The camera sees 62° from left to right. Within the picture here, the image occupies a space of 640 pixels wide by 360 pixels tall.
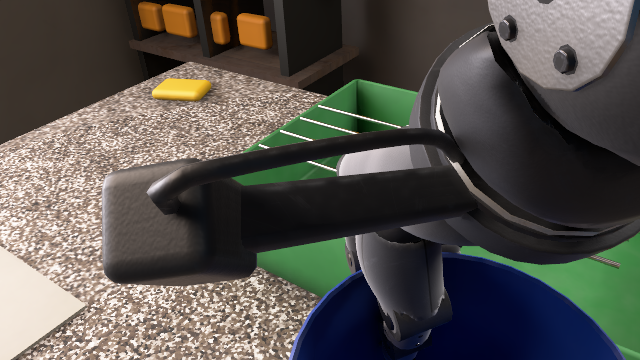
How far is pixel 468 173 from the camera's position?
125 mm

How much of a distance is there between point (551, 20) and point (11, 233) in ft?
3.280

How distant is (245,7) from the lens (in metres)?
2.022

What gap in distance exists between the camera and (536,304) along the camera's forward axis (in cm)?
22.2

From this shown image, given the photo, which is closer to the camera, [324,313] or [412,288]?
[412,288]

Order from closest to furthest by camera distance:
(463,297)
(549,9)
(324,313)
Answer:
(549,9) → (324,313) → (463,297)

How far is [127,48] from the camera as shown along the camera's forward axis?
2225 mm

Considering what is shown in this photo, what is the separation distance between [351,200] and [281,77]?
169.7 cm

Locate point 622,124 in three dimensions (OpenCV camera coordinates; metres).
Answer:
(0.039, -0.007, 0.069)

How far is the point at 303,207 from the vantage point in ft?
0.328

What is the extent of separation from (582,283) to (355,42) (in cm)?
153.7

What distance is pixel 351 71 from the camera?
7.108 feet

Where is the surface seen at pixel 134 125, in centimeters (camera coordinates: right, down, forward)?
(-42.3, -12.4, 121.1)

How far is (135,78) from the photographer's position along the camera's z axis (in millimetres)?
2300

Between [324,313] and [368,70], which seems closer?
[324,313]

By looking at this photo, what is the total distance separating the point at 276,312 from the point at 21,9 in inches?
65.81

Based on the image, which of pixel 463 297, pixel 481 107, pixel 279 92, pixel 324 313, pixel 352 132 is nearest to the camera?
pixel 481 107

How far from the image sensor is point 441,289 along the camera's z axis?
20.2cm

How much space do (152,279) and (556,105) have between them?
2.58 inches

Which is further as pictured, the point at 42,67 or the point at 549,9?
the point at 42,67

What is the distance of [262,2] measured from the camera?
2090 millimetres

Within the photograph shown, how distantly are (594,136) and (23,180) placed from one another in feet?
3.744

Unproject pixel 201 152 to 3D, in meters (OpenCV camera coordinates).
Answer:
(-0.244, -0.057, 1.092)
